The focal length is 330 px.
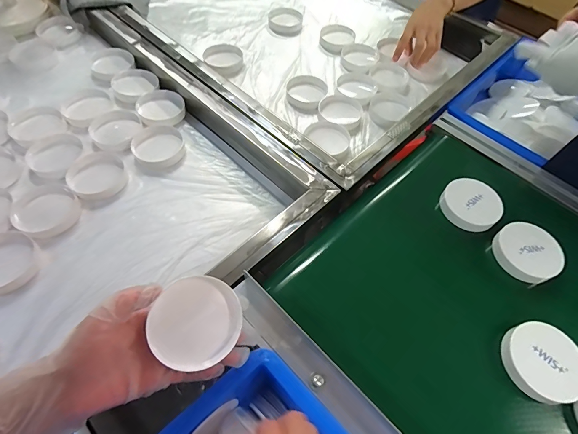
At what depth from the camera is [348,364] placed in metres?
0.448

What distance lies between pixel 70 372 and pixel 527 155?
2.193 ft

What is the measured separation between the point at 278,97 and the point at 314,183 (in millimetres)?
233

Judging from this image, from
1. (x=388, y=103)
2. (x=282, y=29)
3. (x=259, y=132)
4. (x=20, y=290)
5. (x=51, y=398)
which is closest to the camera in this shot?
(x=51, y=398)

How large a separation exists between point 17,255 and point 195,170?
0.247 meters

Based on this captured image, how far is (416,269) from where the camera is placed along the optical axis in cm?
46.1

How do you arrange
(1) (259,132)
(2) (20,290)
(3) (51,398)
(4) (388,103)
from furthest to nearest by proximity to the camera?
(4) (388,103)
(1) (259,132)
(2) (20,290)
(3) (51,398)

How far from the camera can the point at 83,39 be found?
675 millimetres

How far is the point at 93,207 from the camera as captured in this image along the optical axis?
476 mm

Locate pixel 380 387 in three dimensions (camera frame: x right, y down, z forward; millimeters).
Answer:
(121, 224, 433)

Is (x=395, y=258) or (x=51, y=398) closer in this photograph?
(x=51, y=398)

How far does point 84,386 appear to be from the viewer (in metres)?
0.250

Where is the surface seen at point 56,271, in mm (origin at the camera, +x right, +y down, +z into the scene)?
(-287, 67, 420)

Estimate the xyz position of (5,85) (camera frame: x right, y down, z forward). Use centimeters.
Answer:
(-49.6, -23.0, 59.7)

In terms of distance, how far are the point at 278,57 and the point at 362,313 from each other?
20.85 inches

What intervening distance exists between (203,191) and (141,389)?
0.932 feet

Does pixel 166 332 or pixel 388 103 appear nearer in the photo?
pixel 166 332

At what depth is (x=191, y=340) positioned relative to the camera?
0.920 ft

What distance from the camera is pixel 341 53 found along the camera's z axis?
69.1 cm

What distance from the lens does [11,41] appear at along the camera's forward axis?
663mm

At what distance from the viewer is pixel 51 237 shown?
0.442 meters

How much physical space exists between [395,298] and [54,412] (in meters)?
0.387

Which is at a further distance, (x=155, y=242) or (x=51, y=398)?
(x=155, y=242)
